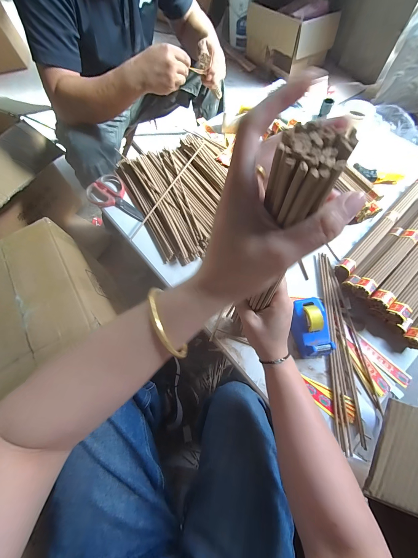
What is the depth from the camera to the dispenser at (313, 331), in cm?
39.3
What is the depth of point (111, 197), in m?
0.565
